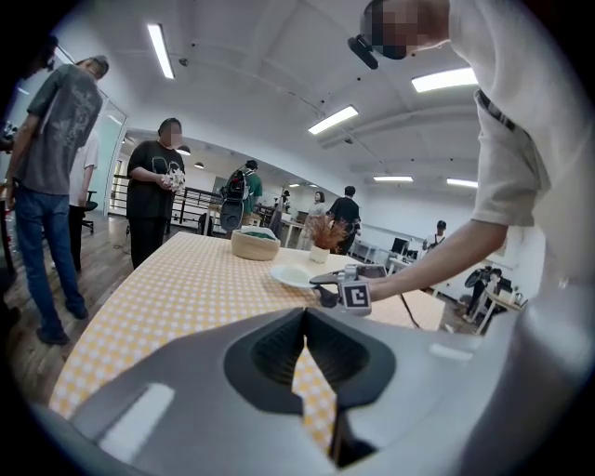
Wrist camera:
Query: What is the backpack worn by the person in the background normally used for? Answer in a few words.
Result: Carrying personal belongings
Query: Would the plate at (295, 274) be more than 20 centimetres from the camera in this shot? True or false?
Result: True.
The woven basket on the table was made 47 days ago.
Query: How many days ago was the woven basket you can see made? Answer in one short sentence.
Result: The woven basket was made 47 days ago.
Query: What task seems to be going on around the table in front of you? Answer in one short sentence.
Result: A person seems to be placing or adjusting a dish on the table.
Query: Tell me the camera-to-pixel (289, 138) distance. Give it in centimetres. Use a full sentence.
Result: Pixel (289, 138) lies at roughly 333 centimetres from the camera.
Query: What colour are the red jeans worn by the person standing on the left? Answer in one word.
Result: Blue
